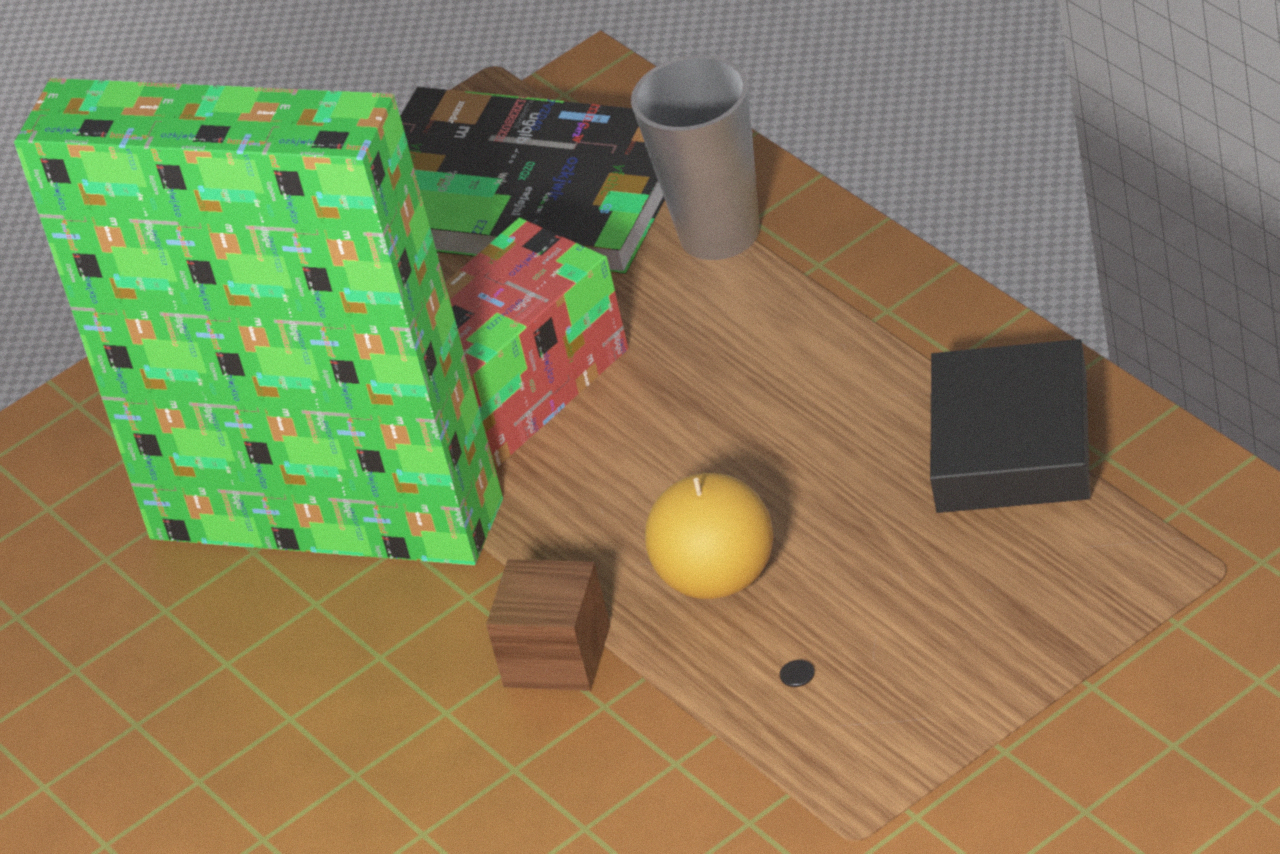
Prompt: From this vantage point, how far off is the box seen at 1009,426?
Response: around 2.49 m

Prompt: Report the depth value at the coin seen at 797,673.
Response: around 2.42 m

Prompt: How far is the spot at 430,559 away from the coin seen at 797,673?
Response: around 0.23 m

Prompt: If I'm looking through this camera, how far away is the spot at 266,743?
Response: around 2.46 m

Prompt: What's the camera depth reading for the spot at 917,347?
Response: around 2.59 m

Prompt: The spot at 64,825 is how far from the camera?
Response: around 2.44 m

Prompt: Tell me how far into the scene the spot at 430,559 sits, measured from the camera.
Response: around 2.53 m

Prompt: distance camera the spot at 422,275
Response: around 2.42 m

